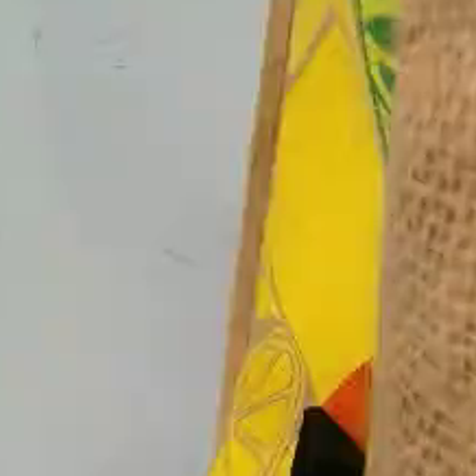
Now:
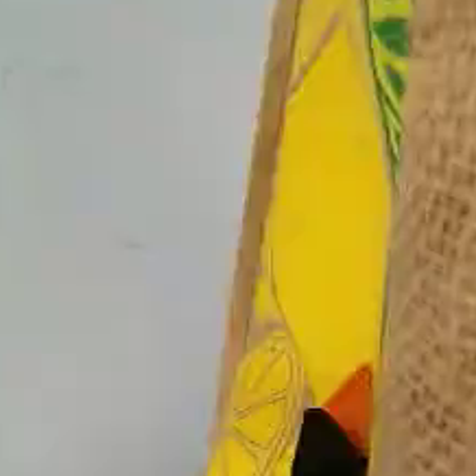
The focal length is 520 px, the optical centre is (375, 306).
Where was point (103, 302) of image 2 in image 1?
[134, 321]
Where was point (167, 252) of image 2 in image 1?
[215, 266]
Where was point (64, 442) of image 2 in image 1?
out of view
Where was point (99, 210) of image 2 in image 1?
[136, 210]
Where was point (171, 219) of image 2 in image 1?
[223, 227]
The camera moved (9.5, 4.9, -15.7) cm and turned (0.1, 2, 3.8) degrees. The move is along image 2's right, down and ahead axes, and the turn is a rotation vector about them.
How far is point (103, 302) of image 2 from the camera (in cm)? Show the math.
Same point in image 1: (134, 321)
Lens distortion: small
With the camera's turn undone = (134, 321) rotated by (-0.1, -2, -3.8) degrees = (113, 339)
Parallax in y = 339 − 302 = 37 px
Pixels from centre = 339 − 306 = 33 px
Depth = (focal length × move down − pixels from centre × move ahead) / parallax = (520 × 4.9 − 33 × (-15.7)) / 37 = (2548 − (-518.1)) / 37 = 3066.1 / 37 = 82.9 cm
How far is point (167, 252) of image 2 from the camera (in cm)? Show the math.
Same point in image 1: (215, 266)
Lens distortion: small
With the camera's turn undone = (215, 266) rotated by (-0.1, -2, -3.8) degrees = (193, 278)
Parallax in x = 193 − 167 = 26 px
Pixels from centre = 193 − 375 = -182 px
Depth = (focal length × move right − pixels from centre × move ahead) / parallax = (520 × 9.5 − (-182) × (-15.7)) / 26 = (4940 − 2857.4) / 26 = 2082.6 / 26 = 80.1 cm
